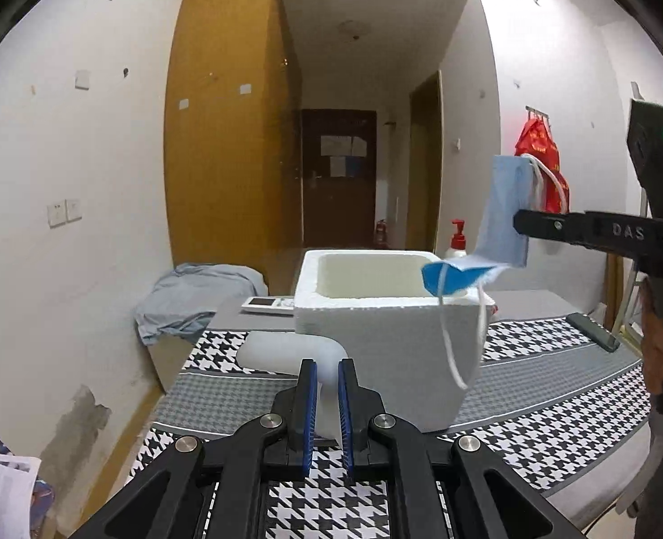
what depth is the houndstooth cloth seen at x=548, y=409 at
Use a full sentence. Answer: The houndstooth cloth seen at x=548, y=409 is at a depth of 25.6cm.
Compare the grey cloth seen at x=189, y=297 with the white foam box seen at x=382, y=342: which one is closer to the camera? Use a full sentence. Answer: Out of the grey cloth seen at x=189, y=297 and the white foam box seen at x=382, y=342, closest to the camera is the white foam box.
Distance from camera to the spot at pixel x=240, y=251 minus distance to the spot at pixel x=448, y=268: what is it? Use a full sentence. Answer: Subtracting the depth of the spot at pixel x=448, y=268 from that of the spot at pixel x=240, y=251 gives 132.7cm.
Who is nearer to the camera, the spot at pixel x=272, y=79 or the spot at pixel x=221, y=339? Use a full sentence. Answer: Of the spot at pixel x=221, y=339 and the spot at pixel x=272, y=79, the one nearer the lens is the spot at pixel x=221, y=339.
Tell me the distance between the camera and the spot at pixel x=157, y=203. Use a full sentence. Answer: Seen from the camera, the spot at pixel x=157, y=203 lies at a depth of 125.8cm.
